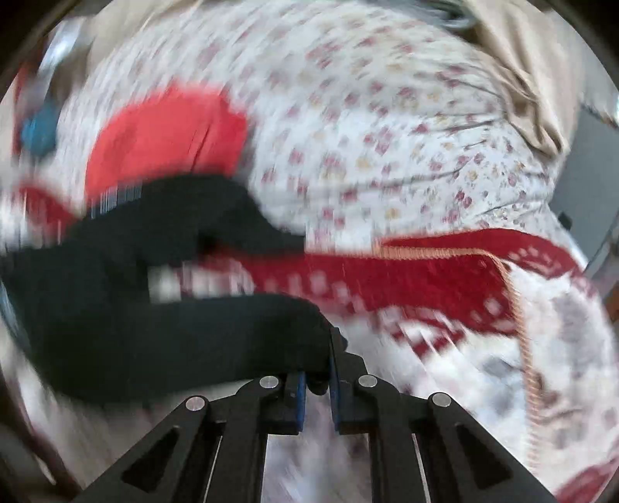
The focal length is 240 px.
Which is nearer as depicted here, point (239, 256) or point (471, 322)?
point (471, 322)

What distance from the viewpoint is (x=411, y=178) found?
0.381 m

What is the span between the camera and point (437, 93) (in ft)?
1.061

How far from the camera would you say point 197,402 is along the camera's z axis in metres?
0.063

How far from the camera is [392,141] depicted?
1.252ft

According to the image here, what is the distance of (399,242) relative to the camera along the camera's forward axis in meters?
0.387

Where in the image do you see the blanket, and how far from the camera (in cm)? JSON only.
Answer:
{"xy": [429, 274], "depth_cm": 30.8}

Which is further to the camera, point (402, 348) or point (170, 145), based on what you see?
point (170, 145)

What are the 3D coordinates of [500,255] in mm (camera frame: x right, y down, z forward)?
(291, -30, 281)

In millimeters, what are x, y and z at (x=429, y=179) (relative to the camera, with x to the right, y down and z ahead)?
(218, -175, 378)

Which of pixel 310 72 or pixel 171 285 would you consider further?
pixel 310 72

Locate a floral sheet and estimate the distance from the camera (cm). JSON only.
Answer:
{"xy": [387, 136], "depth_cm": 38.3}

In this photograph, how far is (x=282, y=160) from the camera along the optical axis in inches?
15.35

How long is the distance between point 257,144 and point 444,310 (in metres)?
0.411

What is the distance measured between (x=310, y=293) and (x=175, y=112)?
0.378 m

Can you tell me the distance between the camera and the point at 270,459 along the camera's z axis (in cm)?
15.5

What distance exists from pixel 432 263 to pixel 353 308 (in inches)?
5.59

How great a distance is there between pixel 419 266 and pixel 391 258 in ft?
0.140

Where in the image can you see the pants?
(155, 333)

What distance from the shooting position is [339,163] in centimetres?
38.8
